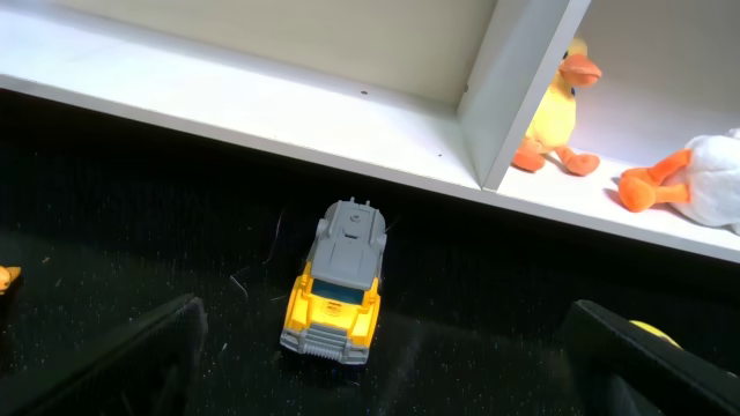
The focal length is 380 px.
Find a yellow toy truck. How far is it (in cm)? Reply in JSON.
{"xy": [335, 299], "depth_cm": 22.6}
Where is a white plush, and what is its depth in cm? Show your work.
Pixel: (710, 173)
Edge pixels: (703, 135), (703, 223)
Size in the image = 223 - 135 = 88 px
Real size: about 7.5 cm
Distance = focal length * real size / size in the image = 380 * 7.5 / 88 = 32.4 cm
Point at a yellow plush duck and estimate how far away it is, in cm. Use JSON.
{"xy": [579, 74], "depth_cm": 32.8}
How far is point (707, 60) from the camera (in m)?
0.367
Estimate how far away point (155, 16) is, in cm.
43.4
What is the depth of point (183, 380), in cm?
9.0
